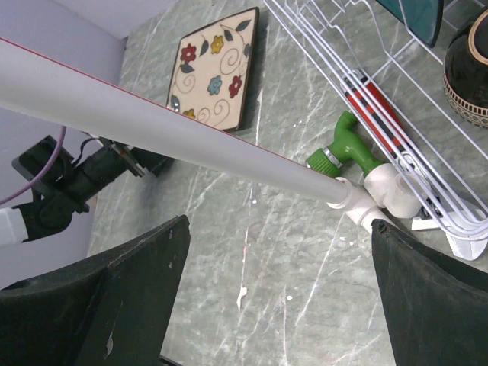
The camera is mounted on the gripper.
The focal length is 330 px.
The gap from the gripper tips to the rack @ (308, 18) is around 0.423 m.
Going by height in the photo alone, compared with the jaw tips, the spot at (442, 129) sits higher.
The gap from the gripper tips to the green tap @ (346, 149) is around 0.241 m.
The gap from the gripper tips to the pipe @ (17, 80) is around 0.114 m.
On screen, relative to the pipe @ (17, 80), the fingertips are lower.
